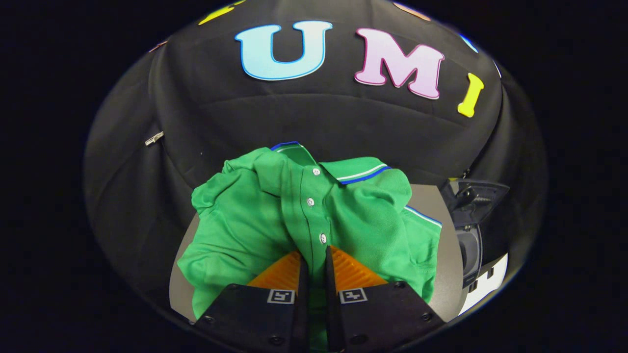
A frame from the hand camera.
Is distance camera to the surface at <276, 87> smaller than 30 in?
Yes
Say how far the surface at <219, 105> is from the black cloth wall at pixel <314, 122>. I need it in inches. Don't guess: give 'missing' if it isn't shown.
16.5 in
